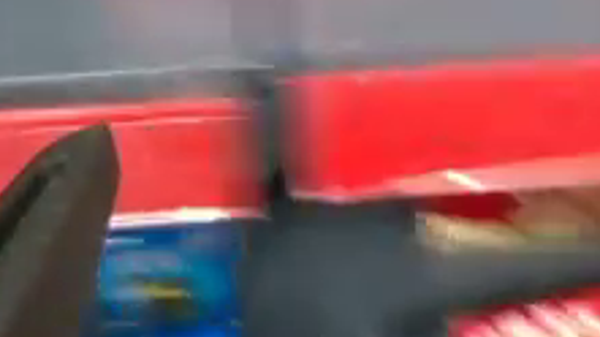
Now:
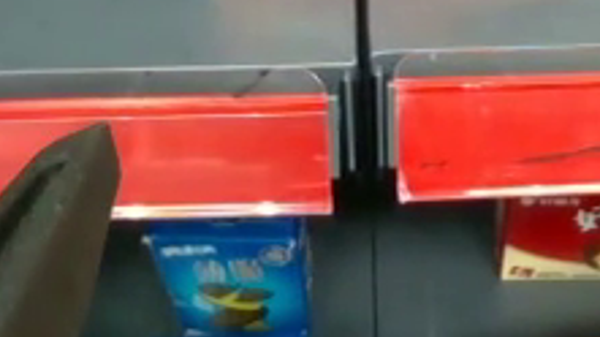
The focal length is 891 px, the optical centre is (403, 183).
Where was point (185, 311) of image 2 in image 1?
[109, 302]
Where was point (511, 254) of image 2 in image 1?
[440, 222]
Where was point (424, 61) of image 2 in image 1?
[338, 63]
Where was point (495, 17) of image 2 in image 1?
[410, 12]
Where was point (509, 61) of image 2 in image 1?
[426, 58]
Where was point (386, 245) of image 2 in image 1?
[314, 219]
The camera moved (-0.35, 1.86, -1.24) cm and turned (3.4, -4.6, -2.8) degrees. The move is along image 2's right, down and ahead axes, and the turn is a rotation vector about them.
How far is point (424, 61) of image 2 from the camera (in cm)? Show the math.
Match in image 1: (338, 63)
Lens distortion: small
Without the rotation = (338, 63) rotated by (-3.4, 4.6, 2.8) degrees = (414, 115)
Disparity in y = 115 - 61 = 54 px
Pixels from centre = 115 - 183 = -68 px
Depth = (focal length * move down - pixels from centre * move ahead) / disparity = (891 * 1.86 - (-68) * (-1.24)) / 54 = (1657.26 - 84.32) / 54 = 1572.94 / 54 = 29.1 cm
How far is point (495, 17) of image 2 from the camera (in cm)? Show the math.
Match in image 1: (410, 12)
Lens distortion: small
Without the rotation = (410, 12) rotated by (-3.4, 4.6, 2.8) degrees = (488, 68)
Disparity in y = 68 - 17 = 51 px
Pixels from centre = 68 - 183 = -115 px
Depth = (focal length * move down - pixels from centre * move ahead) / disparity = (891 * 1.86 - (-115) * (-1.24)) / 51 = (1657.26 - 142.6) / 51 = 1514.66 / 51 = 29.7 cm
